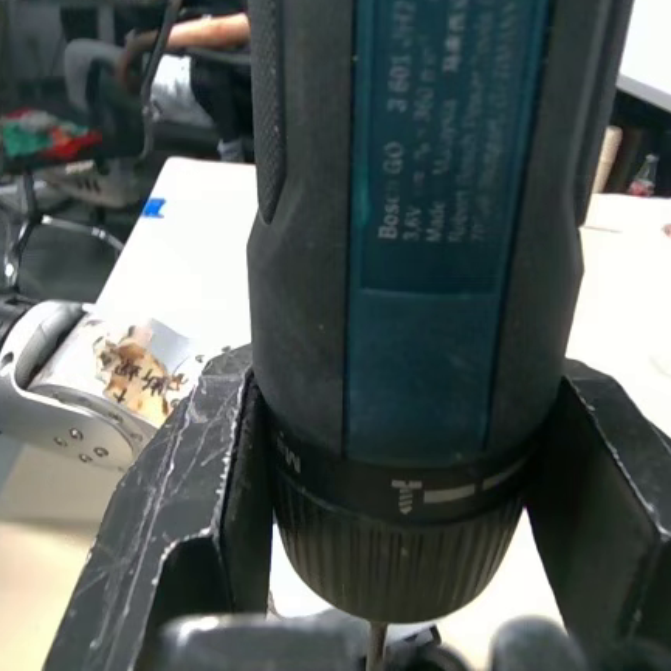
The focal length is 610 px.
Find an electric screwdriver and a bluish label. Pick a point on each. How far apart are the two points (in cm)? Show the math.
Electric screwdriver: pixel (459, 116), depth ~ 5.4 cm
Bluish label: pixel (465, 55), depth ~ 5.3 cm
Difference in the image plane ~ 0.5 cm
Depth difference = 5.4 - 5.3 = 0.1 cm
Distance = sqrt(difference in the image plane**2 + depth difference**2) = sqrt(0.5**2 + 0.1**2) = 0.5 cm
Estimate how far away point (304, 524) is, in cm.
7.7
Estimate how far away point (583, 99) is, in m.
0.056
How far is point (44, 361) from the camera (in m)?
0.225
